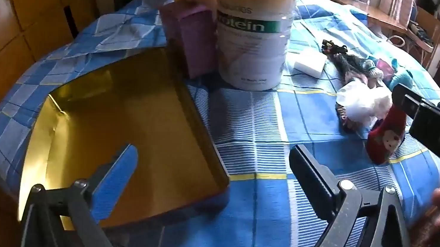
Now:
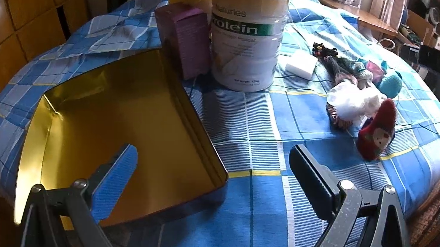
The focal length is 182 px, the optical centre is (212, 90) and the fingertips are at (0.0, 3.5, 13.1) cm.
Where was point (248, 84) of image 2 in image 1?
[256, 83]
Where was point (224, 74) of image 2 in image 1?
[230, 73]
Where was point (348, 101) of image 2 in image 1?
[358, 102]
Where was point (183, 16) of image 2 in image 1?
[187, 13]
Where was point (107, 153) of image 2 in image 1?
[109, 154]
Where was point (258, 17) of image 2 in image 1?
[265, 13]
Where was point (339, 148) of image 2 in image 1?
[347, 150]
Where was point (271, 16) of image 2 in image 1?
[278, 12]
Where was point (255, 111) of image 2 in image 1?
[261, 111]
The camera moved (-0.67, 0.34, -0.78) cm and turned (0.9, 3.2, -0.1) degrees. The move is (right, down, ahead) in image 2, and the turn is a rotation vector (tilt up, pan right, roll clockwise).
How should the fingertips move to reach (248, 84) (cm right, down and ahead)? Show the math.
In image 1: (256, 83)
Lens distortion: small
Corrected for the turn = (256, 83) rotated by (-0.9, -3.2, 0.1) degrees = (245, 86)
Disparity in x = 245 - 248 = -3 px, too small to triangulate
Depth ≈ 29.8 cm
Right of the camera ≈ 6.0 cm
Down from the camera ≈ -1.1 cm
From the fingertips = (right, down, depth) - fingertips = (6.0, -1.1, 29.8) - (0.0, 3.5, 13.1) = (6.0, -4.6, 16.7) cm
Between the fingers? no
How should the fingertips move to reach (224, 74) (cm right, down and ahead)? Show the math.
In image 1: (230, 73)
Lens distortion: small
Corrected for the turn = (230, 73) rotated by (-0.9, -3.2, 0.1) degrees = (220, 76)
Disparity in x = 220 - 224 = -4 px, too small to triangulate
Depth ≈ 30.4 cm
Right of the camera = (x - centre x) * depth / focal length = (224 - 212) * 30.4 / 182 = 2.0 cm
Down from the camera = (y - centre y) * depth / focal length = (74 - 90) * 30.4 / 182 = -2.7 cm
From the fingertips = (right, down, depth) - fingertips = (2.0, -2.7, 30.4) - (0.0, 3.5, 13.1) = (2.0, -6.2, 17.3) cm
Between the fingers? no
